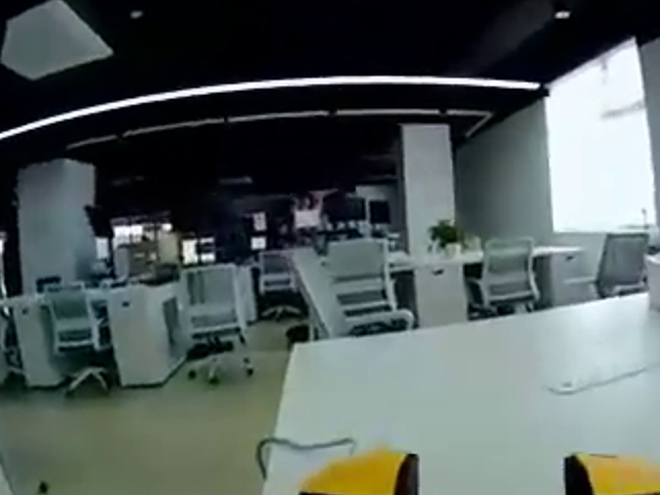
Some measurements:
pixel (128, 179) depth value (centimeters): 555
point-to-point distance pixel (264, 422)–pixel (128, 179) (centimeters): 440
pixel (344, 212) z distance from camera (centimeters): 585
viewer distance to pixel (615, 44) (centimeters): 297
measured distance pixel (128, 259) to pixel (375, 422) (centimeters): 562
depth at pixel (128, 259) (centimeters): 545
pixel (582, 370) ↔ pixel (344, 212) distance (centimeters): 524
